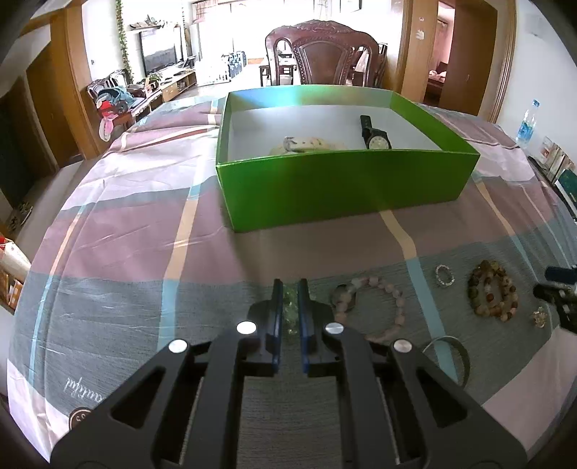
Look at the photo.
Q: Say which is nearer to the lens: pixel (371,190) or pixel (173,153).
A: Of the two, pixel (371,190) and pixel (173,153), the one nearest the camera is pixel (371,190).
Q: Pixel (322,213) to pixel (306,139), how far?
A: The vector from pixel (322,213) to pixel (306,139) has a length of 0.069 meters.
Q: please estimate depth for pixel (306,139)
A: The camera's distance to pixel (306,139) comes out to 0.189 meters.
